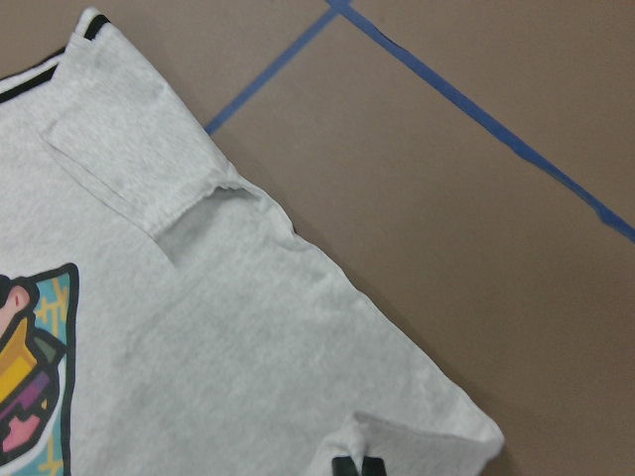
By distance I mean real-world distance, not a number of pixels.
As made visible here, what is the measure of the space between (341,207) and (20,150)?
0.301m

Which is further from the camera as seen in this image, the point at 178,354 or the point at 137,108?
the point at 137,108

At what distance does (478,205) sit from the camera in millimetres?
314

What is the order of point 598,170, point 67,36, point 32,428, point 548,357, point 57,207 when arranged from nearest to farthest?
1. point 548,357
2. point 598,170
3. point 32,428
4. point 57,207
5. point 67,36

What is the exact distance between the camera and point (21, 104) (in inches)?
16.74

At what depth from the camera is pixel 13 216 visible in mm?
392

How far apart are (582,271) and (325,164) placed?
0.187m

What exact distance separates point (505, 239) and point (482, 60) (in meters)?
0.137

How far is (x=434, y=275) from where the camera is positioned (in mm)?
309

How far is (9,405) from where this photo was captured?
34.4 cm

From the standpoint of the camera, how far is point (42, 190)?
1.293 feet

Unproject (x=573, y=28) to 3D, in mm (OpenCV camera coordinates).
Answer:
(186, -152, 333)

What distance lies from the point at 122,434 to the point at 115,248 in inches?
5.45

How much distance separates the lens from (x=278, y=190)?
13.73 inches

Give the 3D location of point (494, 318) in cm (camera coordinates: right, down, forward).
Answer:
(11.3, 5.3, 29.4)

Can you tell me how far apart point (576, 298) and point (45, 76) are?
0.478 m

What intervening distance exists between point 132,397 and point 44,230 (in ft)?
0.536

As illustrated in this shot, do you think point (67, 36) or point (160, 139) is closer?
point (160, 139)

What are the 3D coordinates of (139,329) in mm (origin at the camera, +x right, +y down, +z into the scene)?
(-132, 69, 338)

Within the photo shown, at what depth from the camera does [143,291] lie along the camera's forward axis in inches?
13.71

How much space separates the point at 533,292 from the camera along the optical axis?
0.961 feet

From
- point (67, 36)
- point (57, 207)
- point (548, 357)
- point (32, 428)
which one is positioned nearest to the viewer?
point (548, 357)

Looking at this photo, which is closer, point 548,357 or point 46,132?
point 548,357
